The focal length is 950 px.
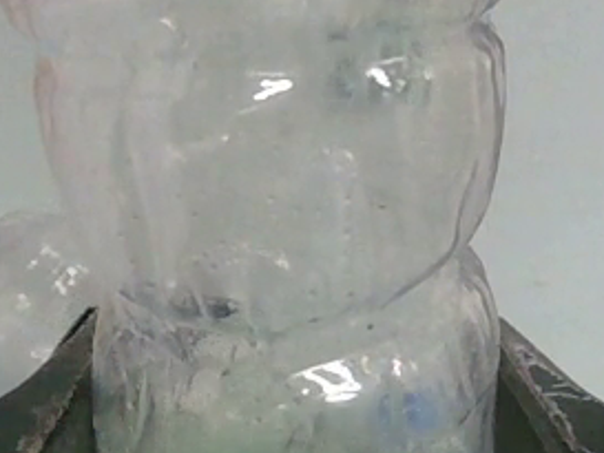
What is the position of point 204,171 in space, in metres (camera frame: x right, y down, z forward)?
(-0.009, -0.005, 0.089)

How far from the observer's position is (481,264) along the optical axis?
0.375 metres

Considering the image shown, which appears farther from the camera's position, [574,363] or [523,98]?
[523,98]

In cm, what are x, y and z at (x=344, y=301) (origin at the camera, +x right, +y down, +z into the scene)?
(0.4, 0.7, 9.3)

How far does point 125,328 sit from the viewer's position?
0.324 feet

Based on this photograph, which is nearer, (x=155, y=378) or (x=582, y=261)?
(x=155, y=378)

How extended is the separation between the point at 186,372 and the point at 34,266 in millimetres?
276

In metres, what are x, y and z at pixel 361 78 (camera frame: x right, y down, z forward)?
(0.006, -0.014, 0.089)

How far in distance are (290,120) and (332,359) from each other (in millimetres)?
24

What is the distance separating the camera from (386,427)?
0.096m

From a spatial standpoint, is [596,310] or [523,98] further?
[523,98]

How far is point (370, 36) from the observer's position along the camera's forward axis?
8.8 centimetres

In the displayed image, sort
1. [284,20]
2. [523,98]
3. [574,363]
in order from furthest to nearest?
[523,98]
[574,363]
[284,20]

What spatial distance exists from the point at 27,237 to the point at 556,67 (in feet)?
0.738

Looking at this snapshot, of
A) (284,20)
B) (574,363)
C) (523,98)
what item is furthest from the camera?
(523,98)

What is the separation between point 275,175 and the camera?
9.0 cm

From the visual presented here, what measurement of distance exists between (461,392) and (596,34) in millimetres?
325

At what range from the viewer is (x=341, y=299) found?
9.3 cm

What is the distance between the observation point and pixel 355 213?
9.2 centimetres

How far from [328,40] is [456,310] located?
32 mm

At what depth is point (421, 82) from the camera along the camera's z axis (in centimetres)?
9.1

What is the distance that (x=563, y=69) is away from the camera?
0.390m

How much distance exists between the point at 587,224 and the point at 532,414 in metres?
0.284
